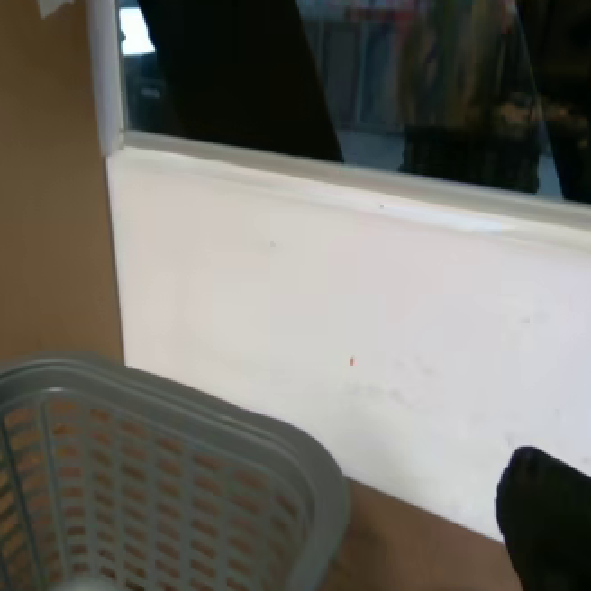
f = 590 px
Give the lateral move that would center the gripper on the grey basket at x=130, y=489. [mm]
75 left
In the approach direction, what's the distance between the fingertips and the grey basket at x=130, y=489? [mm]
303
